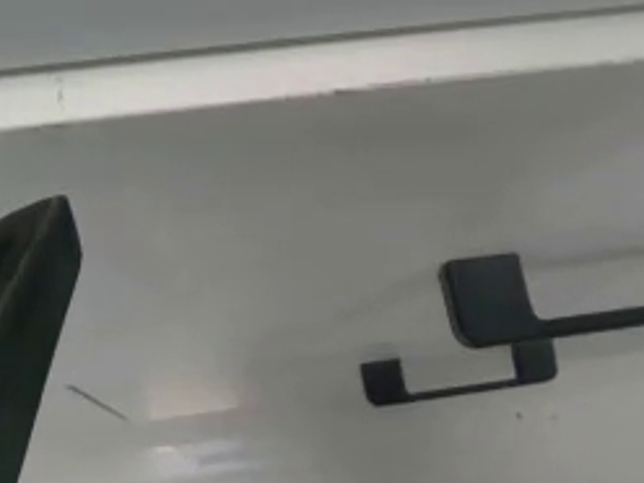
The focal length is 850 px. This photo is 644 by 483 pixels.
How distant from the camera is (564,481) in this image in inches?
21.69

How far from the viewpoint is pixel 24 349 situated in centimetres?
10.7

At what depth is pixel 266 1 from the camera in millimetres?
146

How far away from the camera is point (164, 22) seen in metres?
0.147

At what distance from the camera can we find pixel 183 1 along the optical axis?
0.466 ft

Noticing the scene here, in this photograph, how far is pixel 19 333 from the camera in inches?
4.19
